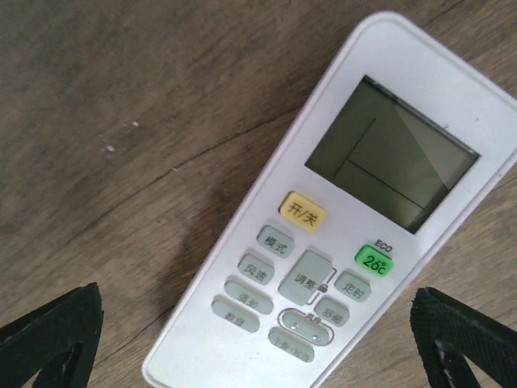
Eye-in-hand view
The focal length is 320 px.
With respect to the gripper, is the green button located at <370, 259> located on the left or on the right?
To bring the tool in line with the green button located at <370, 259>, nudge it right.
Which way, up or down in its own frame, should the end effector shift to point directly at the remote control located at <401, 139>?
In gripper coordinates, pointing straight at the remote control located at <401, 139> requires the gripper to move up.
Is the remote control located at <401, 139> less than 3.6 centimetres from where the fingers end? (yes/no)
No
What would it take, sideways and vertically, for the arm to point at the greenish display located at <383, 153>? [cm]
Before approaching the greenish display located at <383, 153>, the arm must first move 3.2 centimetres to the right and 4.6 centimetres up.
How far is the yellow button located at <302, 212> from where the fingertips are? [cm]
From the end effector fingertips to the yellow button located at <302, 212> it is 3.3 centimetres.
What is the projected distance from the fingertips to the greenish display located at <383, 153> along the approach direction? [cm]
Depth-wise, along the approach, the greenish display located at <383, 153> lies in front of the fingers by 0.9 centimetres.
